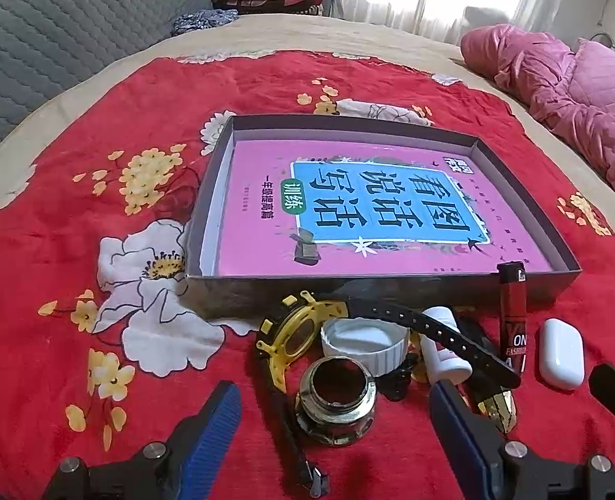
<question>How far does the surface at (432, 204) lie from the point of view of this shot? Measure in mm. A rough figure will do. Don't use digits.</question>
<answer>two hundred seventy-eight millimetres</answer>
<question>How much distance lies between the surface at (487, 229) and the surface at (551, 231), point to point? Measure in mm. A rough figure will do. Don't use digits.</question>
<answer>sixty-six millimetres</answer>
<question>What distance separates the surface at (63, 284) from the camera? Measure in mm. A rough figure will do. Don't use digits.</question>
<answer>one hundred eighty-four millimetres</answer>
<question>Checking: how far is the surface at (600, 308) from my camera right now? Measure in mm. A rough figure will do. Don't use digits.</question>
<answer>two hundred nine millimetres</answer>
<question>Is it the surface at (322, 323) or the surface at (487, 229) that's farther from the camera?</question>
<answer>the surface at (487, 229)</answer>
<question>Nearer to camera: the surface at (431, 483), or the surface at (551, 231)?</question>
<answer>the surface at (431, 483)</answer>
<question>Next, the distance between the surface at (63, 284) and the surface at (600, 308). Measure in mm. A rough figure will do. Don't use digits.</question>
<answer>four hundred sixty-five millimetres</answer>
<question>distance from the surface at (322, 323) to the surface at (432, 204)? Measure in mm. A rough figure will do. Don't use digits.</question>
<answer>one hundred seventy-one millimetres</answer>
